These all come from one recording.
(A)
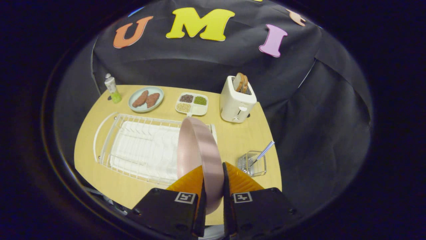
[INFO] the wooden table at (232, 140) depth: 0.467 meters.
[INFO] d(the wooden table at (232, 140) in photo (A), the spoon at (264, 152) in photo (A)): 0.184 meters.
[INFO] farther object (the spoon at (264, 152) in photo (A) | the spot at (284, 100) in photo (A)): The spot at (284, 100) in photo (A).
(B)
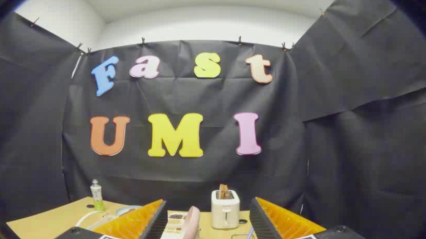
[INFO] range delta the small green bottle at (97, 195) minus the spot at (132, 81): -0.397 meters.
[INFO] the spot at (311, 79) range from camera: 0.903 meters.
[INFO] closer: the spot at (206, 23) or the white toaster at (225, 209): The white toaster at (225, 209).
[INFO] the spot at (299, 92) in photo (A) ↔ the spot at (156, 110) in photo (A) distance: 1.017 meters.
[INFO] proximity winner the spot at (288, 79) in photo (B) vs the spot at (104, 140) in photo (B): The spot at (104, 140) in photo (B).
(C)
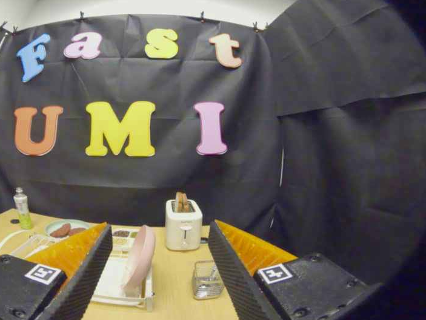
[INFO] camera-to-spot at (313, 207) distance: 0.780 meters.
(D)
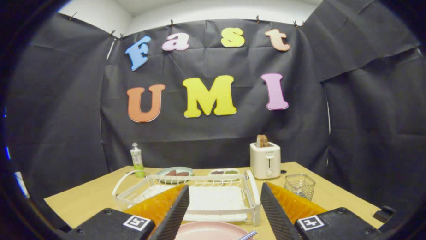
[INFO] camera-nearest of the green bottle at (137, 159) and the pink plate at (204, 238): The pink plate.
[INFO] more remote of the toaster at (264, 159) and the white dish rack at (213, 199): The toaster.
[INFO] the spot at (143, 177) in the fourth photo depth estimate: 0.659 meters.
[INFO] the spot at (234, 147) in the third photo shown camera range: 0.967 meters.
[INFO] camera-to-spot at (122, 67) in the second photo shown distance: 1.003 meters.
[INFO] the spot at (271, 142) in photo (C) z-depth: 1.006 meters.
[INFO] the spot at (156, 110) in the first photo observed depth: 0.478 meters.
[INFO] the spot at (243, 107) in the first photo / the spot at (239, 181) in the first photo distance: 0.382 meters.
